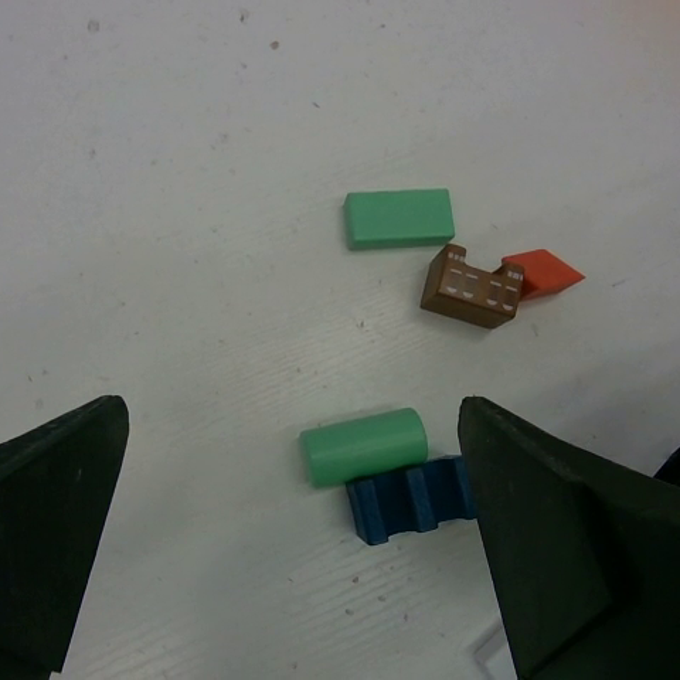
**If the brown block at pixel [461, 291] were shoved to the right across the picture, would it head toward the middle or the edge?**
The edge.

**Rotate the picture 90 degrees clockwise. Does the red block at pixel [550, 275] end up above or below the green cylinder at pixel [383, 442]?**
Below.

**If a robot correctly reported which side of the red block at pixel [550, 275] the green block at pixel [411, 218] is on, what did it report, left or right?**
Left.

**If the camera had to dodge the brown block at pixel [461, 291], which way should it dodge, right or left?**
Left.

